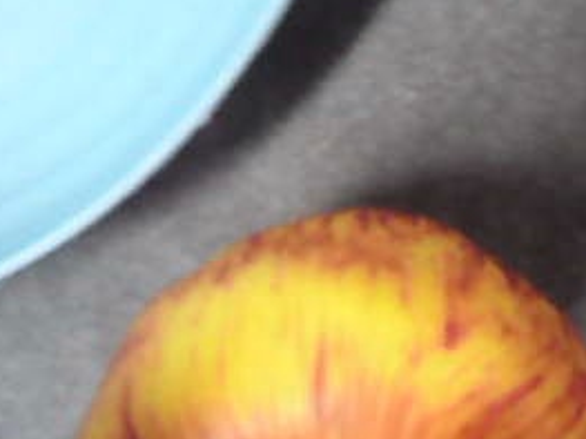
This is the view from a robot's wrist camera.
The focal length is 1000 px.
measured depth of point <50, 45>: 16.3 cm
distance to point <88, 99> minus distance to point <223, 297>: 5.7 cm
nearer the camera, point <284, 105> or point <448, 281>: point <448, 281>
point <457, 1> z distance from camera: 15.7 cm
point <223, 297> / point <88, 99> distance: 6.7 cm
